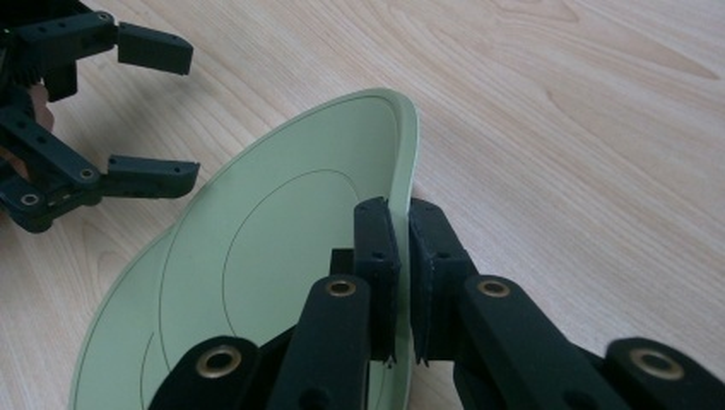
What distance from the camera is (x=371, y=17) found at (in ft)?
0.791

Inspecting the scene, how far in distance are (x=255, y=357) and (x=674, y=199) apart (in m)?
0.186

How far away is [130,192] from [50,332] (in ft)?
0.335

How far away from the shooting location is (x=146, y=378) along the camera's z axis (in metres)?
0.170

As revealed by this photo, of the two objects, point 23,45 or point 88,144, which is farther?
point 88,144

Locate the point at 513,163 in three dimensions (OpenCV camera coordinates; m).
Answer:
(0.075, -0.020, 0.182)

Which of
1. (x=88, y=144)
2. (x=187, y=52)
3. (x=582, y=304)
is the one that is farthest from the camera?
(x=88, y=144)

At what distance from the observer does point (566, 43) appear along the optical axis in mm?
202

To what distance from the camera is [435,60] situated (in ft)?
0.712

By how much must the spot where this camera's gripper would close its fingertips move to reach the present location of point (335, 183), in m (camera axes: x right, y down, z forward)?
(-0.021, -0.016, 0.059)

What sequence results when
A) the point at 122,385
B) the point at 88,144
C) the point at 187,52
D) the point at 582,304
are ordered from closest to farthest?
the point at 582,304
the point at 122,385
the point at 187,52
the point at 88,144

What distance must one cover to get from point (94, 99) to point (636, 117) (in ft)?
1.123

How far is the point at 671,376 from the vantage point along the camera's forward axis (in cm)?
5.1

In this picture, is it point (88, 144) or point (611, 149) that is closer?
point (611, 149)

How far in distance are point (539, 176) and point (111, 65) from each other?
30.8cm

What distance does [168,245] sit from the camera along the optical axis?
7.72 inches

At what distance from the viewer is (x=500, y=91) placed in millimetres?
200

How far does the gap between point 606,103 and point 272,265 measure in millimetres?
180

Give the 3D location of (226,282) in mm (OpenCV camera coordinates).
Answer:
(-62, 36, 171)

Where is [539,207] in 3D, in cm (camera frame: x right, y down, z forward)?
(8.2, 0.1, 17.2)

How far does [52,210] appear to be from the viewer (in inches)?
5.93

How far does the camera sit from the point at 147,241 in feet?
0.692

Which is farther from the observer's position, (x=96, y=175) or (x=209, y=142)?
(x=209, y=142)

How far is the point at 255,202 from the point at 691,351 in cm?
19.1

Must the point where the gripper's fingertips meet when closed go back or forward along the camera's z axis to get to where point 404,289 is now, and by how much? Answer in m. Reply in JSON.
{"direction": "back", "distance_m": 0.023}

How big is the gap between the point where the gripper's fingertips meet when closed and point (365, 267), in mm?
37

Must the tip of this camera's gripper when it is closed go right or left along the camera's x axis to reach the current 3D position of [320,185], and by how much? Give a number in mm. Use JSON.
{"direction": "left", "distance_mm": 28}
